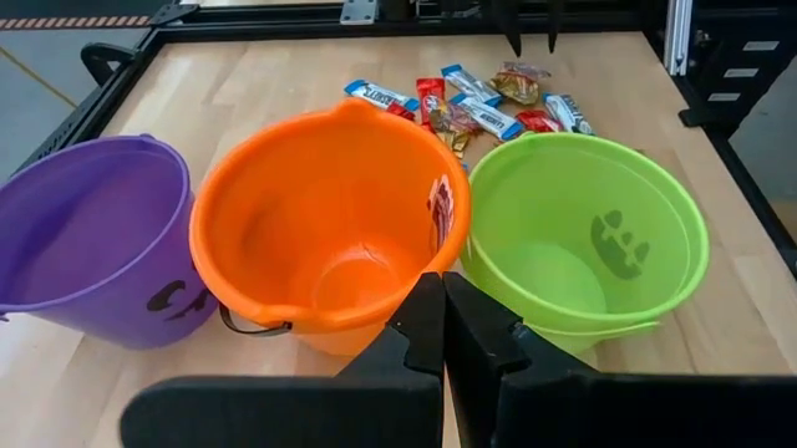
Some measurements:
1. How far are the pincers' tips from the orange bucket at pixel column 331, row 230?
A. 8.4 cm
B. 25.8 cm
C. 14.7 cm
D. 45.2 cm
B. 25.8 cm
